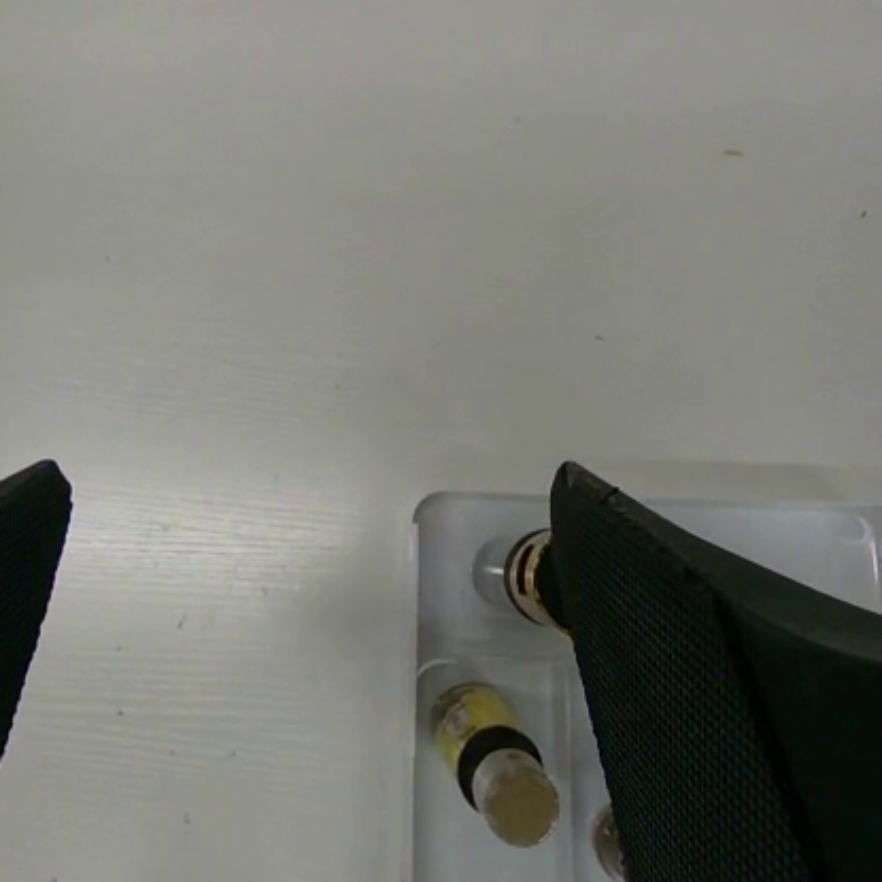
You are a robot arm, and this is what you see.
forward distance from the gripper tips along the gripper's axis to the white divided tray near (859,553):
14 cm.
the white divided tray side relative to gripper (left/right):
Right.
